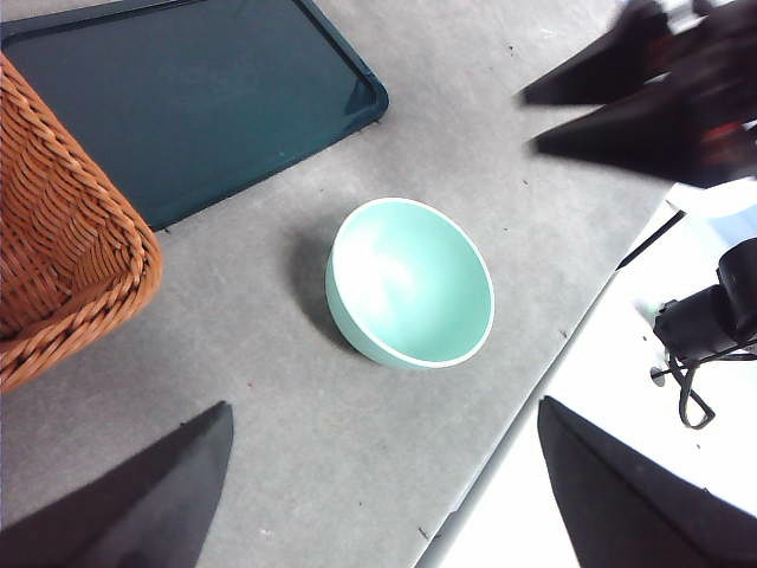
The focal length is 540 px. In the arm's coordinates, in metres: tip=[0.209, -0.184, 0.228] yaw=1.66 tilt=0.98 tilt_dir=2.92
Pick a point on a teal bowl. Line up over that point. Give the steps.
Teal bowl: pixel (408, 281)
Where the gripper would land: (229, 531)
Error right in the image: about 0.107 m
Error up in the image: about 0.180 m
Image right, in the arm's axes = (cos(yaw), sin(yaw)) = (cos(1.66), sin(1.66)) = (-0.089, 0.996)
Image up, in the arm's axes = (-sin(yaw), cos(yaw)) = (-0.996, -0.089)
Move = error right * image right + error up * image up = 0.107 * (-0.089, 0.996) + 0.180 * (-0.996, -0.089) = (-0.189, 0.091) m
Target = tip + move = (0.209, -0.184) + (-0.189, 0.091) = (0.020, -0.093) m
Length of the move = sqrt((-0.189)^2 + 0.091^2) = 0.210 m
Lined up before the move (within 0.02 m)? 0.210 >= 0.02, so no
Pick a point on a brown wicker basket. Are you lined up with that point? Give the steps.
Brown wicker basket: pixel (79, 255)
Where the gripper would land: (229, 531)
Error right in the image: about -0.103 m
Error up in the image: about 0.122 m
Image right, in the arm's axes = (cos(yaw), sin(yaw)) = (cos(1.66), sin(1.66)) = (-0.089, 0.996)
Image up, in the arm's axes = (-sin(yaw), cos(yaw)) = (-0.996, -0.089)
Move = error right * image right + error up * image up = -0.103 * (-0.089, 0.996) + 0.122 * (-0.996, -0.089) = (-0.112, -0.113) m
Target = tip + move = (0.209, -0.184) + (-0.112, -0.113) = (0.097, -0.297) m
Length of the move = sqrt((-0.112)^2 + (-0.113)^2) = 0.159 m
Lined up (within 0.02 m)? 0.159 >= 0.02, so no
